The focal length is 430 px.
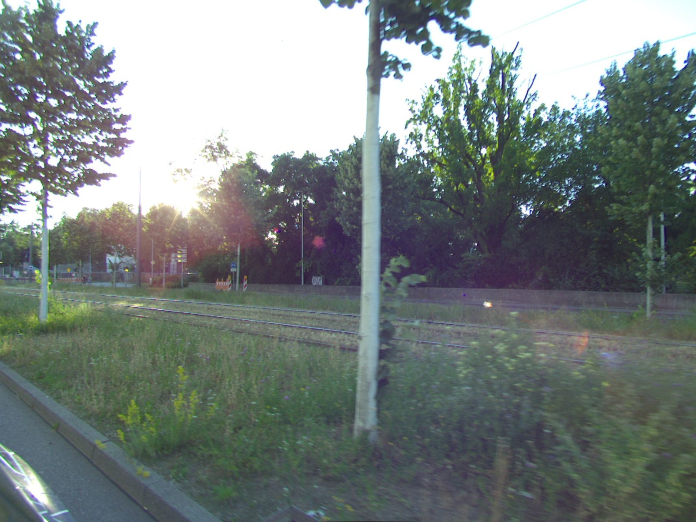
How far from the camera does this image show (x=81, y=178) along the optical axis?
10.4m

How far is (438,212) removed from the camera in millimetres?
67774

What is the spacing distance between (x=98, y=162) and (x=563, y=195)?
2057 cm

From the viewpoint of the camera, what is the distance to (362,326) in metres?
10.8

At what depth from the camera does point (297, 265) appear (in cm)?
3939

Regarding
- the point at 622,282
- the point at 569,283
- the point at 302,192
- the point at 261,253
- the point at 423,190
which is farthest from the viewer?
the point at 261,253

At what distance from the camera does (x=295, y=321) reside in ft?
40.2

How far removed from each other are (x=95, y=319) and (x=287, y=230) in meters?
29.4

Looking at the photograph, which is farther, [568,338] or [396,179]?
[396,179]

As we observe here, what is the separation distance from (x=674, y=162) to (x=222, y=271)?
46108 mm

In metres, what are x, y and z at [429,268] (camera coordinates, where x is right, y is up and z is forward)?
(5.66, -0.50, 29.60)

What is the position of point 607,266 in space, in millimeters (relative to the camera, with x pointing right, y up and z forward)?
(14222, -258, 23159)

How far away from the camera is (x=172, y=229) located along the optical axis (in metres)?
31.3

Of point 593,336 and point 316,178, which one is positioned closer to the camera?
point 593,336

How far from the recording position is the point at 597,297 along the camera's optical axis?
21346 millimetres

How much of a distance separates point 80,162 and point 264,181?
35844 mm

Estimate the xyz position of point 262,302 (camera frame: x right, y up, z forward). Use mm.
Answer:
(-3855, -1823, 19773)

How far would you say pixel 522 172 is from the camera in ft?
79.5

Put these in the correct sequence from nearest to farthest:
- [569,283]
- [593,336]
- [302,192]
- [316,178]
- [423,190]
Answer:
[593,336] → [569,283] → [423,190] → [316,178] → [302,192]

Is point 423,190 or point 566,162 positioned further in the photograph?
point 423,190

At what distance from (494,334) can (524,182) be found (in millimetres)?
20731

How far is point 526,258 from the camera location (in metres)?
24.5

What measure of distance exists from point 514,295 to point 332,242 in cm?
1606
